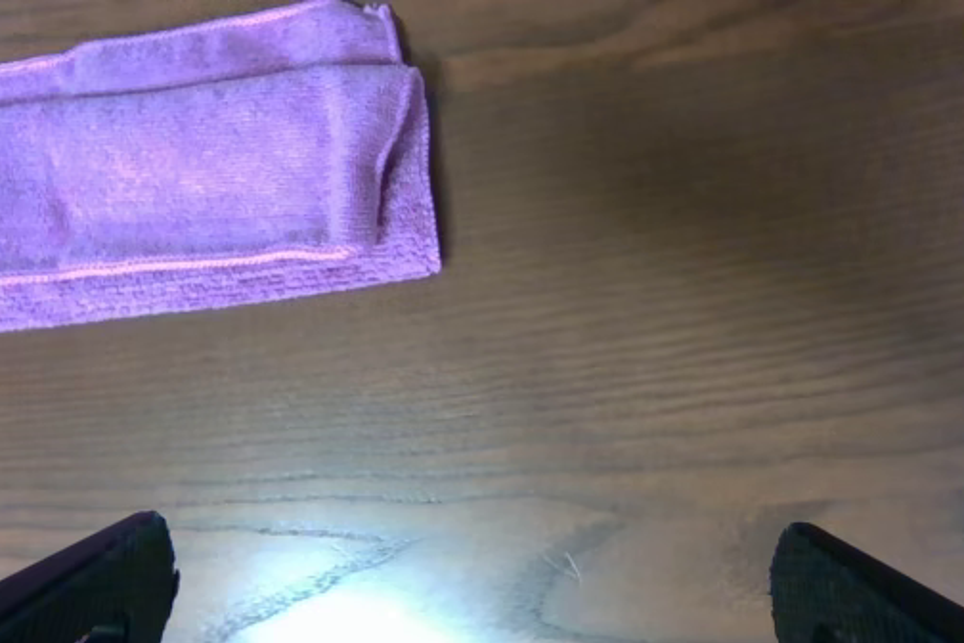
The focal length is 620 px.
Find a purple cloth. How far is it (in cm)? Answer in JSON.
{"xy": [173, 171], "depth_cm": 25.1}
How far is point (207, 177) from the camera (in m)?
0.250
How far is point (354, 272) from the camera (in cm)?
24.9
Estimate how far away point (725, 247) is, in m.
0.243
